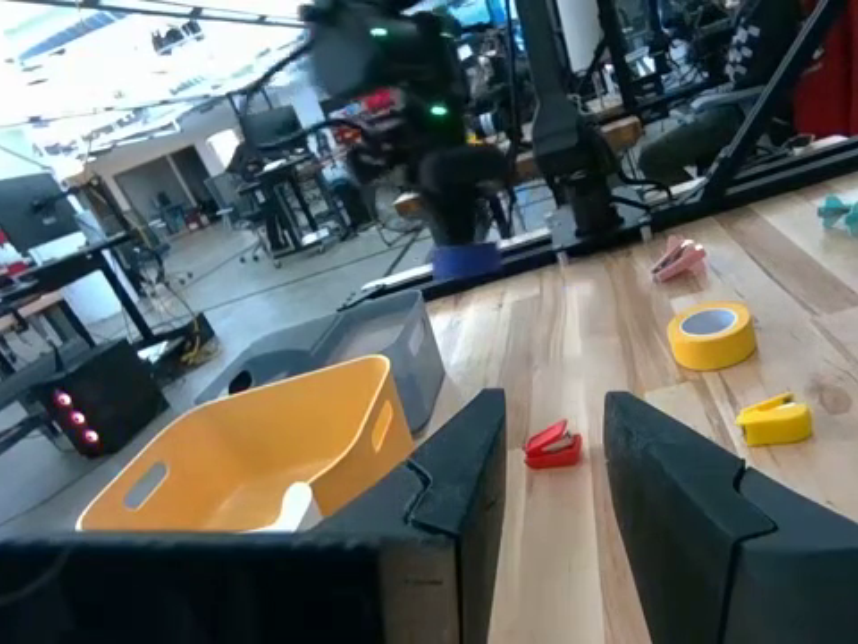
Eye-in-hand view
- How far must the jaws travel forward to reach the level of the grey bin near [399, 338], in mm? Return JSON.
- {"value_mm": 363}
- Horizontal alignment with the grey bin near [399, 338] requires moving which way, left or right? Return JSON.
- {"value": "left"}
